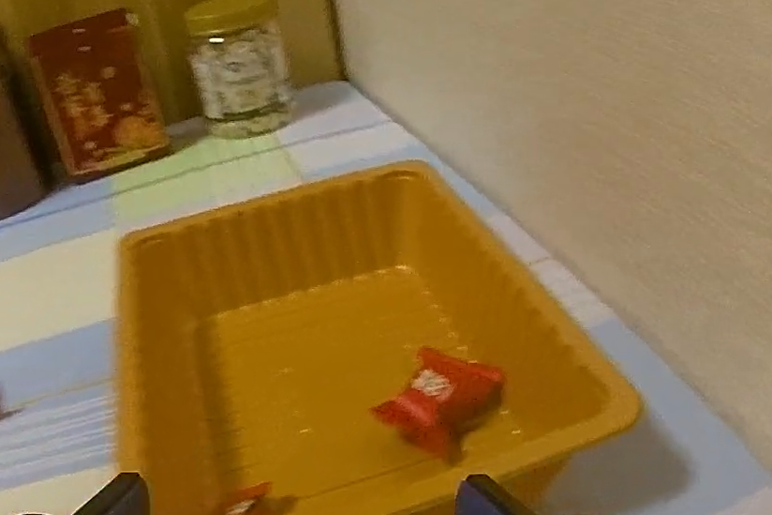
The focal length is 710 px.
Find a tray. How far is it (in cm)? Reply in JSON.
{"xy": [155, 270], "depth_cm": 45.0}
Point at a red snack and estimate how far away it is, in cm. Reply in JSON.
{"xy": [436, 397], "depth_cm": 34.1}
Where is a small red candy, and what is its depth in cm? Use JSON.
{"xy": [244, 508], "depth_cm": 32.1}
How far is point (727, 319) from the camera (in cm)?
30.4
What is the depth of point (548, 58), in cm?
39.3
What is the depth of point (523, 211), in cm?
49.5
